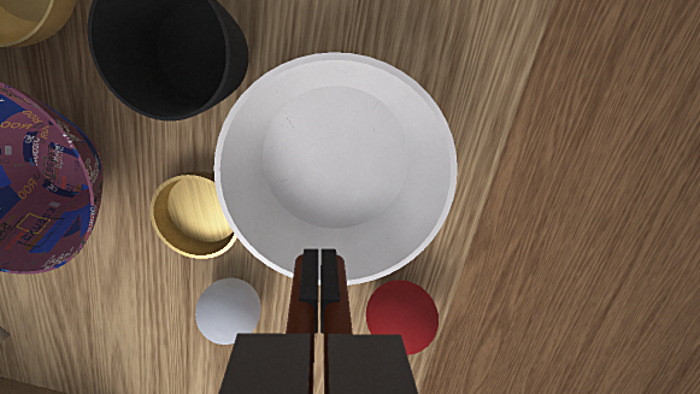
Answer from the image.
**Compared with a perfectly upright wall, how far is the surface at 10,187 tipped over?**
Approximately 33 degrees

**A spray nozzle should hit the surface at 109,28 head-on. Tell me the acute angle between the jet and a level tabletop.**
Approximately 4 degrees

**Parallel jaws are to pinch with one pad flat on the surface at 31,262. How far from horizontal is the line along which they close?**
Approximately 23 degrees

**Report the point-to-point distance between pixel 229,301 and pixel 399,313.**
Approximately 128 mm

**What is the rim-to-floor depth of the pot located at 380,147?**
Approximately 51 mm

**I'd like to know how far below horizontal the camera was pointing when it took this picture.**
Approximately 70 degrees

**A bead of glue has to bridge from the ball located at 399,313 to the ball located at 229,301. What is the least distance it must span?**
Approximately 87 mm

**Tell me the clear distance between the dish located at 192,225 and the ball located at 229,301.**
Approximately 22 mm

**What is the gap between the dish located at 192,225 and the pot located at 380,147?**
Approximately 16 mm

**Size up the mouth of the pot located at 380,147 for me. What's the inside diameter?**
Approximately 138 mm

